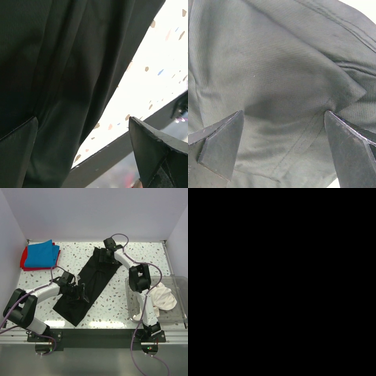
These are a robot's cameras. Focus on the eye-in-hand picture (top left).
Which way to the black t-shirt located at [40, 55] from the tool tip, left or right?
left
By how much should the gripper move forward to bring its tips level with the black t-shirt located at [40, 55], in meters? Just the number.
0.017
